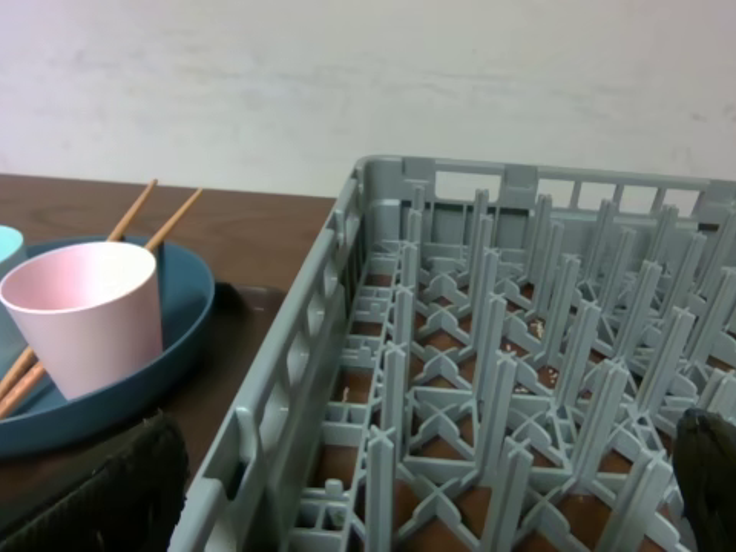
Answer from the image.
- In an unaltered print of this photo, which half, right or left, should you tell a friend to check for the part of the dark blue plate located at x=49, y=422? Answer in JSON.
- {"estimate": "left"}
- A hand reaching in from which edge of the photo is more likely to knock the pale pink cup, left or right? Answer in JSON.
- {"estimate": "left"}
